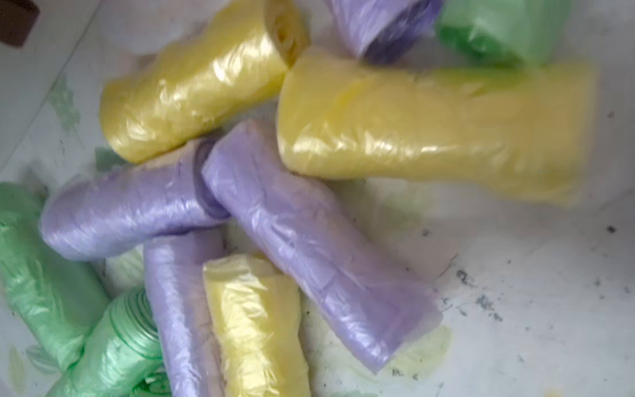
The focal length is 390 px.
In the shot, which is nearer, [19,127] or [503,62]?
[503,62]

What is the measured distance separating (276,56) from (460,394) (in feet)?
0.489

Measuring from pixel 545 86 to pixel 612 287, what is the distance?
0.247ft

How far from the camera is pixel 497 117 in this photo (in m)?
0.114

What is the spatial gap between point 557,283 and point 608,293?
0.018 meters

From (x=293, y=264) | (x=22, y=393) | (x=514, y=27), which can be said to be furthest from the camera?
(x=22, y=393)

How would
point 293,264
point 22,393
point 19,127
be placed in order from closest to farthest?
point 293,264, point 19,127, point 22,393

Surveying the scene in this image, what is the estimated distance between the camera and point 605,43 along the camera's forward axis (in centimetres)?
12.5

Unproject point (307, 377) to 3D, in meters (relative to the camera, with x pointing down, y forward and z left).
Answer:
(0.079, 0.177, 0.004)

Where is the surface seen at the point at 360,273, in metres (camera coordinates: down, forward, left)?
(0.027, 0.141, -0.017)

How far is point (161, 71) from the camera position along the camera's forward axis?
0.589 feet

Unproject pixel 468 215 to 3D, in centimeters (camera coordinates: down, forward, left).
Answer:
(0.7, 14.9, -6.1)

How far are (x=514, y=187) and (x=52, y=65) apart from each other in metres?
0.248

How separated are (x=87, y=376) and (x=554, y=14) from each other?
259mm

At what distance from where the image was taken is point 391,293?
136 mm

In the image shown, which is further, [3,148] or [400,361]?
[3,148]

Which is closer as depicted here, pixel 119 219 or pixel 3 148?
pixel 119 219

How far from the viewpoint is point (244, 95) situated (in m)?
0.167

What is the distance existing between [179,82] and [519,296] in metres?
0.160

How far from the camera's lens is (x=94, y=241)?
208mm

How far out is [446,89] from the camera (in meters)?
0.124

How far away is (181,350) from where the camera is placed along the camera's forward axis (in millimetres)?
180

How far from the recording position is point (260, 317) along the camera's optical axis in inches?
6.44
